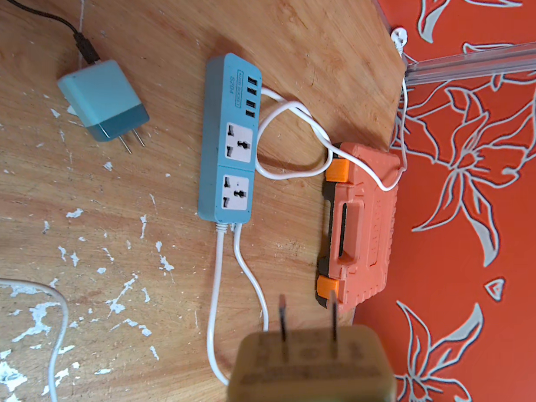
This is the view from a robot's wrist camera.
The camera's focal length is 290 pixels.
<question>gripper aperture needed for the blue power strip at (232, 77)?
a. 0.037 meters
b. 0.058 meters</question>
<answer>b</answer>
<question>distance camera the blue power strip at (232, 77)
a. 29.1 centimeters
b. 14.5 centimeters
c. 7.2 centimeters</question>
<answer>a</answer>
